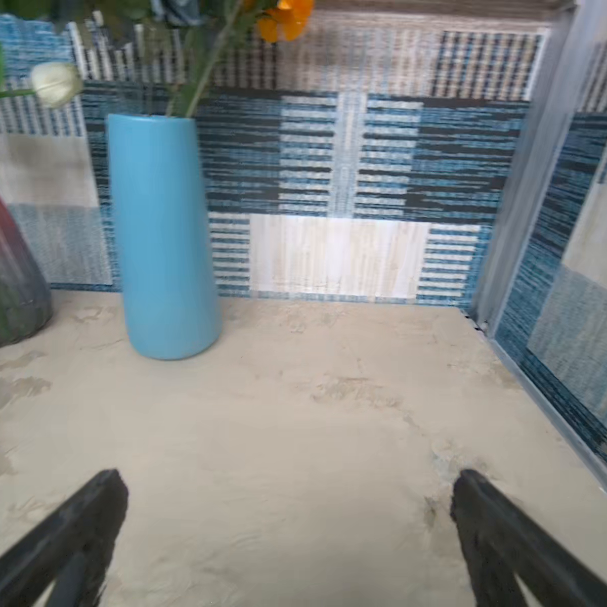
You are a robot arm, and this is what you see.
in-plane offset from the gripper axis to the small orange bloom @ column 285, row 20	0.002 m to the right / 0.161 m up
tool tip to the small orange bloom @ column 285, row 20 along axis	0.331 m
